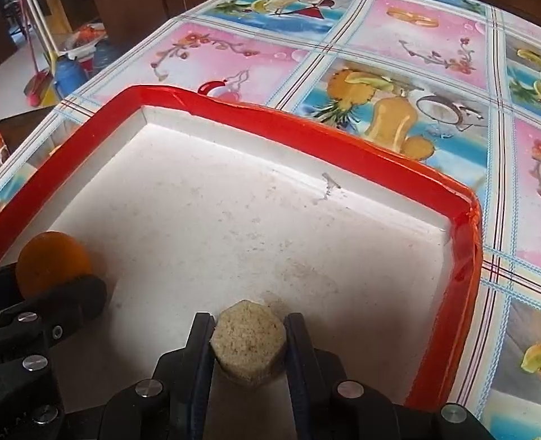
lens-to-tray seen at (304,128) distance (cm) = 15.2
camera range to the surface at (480,26) (cm) = 26.5
true distance the tray seen at (304,128) to the surface at (503,427) (cm) = 15.7
range to the surface at (117,218) (cm) = 16.3
range to the surface at (203,404) (cm) = 8.0
the surface at (503,427) z-depth (cm) = 9.7
direct distance the surface at (117,218)–the surface at (118,209) (cm) = 0.6
